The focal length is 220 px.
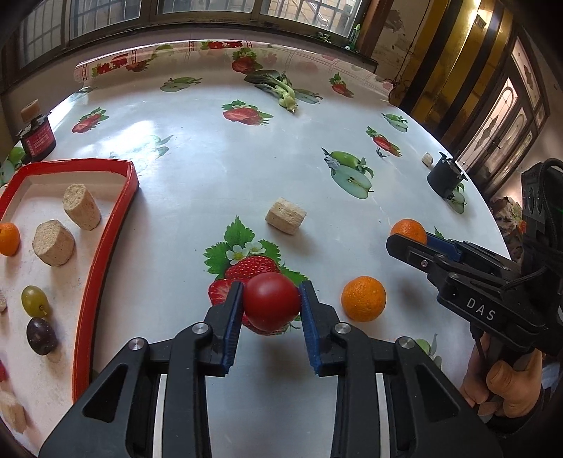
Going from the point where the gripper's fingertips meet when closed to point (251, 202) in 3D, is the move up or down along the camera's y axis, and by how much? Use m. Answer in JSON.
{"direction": "up", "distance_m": 0.061}

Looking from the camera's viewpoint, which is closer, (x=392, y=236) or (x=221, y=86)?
(x=392, y=236)

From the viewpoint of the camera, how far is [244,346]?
0.126 metres

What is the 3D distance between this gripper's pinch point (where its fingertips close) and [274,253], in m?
0.043

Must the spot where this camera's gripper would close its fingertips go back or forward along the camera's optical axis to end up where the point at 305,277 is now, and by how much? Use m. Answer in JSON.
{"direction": "forward", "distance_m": 0.033}

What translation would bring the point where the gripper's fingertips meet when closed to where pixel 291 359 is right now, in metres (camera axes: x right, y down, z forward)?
(0.014, 0.051, -0.004)

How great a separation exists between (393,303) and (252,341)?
0.422 ft

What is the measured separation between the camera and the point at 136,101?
0.902ft

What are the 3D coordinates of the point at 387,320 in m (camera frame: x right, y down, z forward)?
(0.100, 0.076, 0.155)

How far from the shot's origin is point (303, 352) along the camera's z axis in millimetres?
131

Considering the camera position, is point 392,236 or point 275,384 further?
point 392,236

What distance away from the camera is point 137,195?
172 millimetres

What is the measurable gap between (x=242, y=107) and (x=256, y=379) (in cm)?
34.6

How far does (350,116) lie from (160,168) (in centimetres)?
37.8

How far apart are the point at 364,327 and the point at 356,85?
63.4cm

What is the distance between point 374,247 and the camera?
197 millimetres

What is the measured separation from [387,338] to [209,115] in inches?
13.34

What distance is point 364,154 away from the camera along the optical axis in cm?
29.7

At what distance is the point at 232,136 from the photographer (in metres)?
0.247

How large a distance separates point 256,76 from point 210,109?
183mm

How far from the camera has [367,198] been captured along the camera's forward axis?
23.6 centimetres

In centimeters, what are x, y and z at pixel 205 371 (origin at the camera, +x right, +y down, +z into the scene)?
(-2.4, 5.3, 6.7)

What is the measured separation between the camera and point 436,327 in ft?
0.516

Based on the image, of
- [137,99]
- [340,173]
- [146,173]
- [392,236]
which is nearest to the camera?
[392,236]

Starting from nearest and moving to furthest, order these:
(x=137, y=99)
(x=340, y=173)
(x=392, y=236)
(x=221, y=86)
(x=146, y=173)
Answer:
(x=392, y=236)
(x=146, y=173)
(x=340, y=173)
(x=137, y=99)
(x=221, y=86)

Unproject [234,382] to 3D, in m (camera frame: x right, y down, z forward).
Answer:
(-0.022, 0.095, 0.111)

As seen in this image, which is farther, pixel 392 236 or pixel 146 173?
pixel 146 173
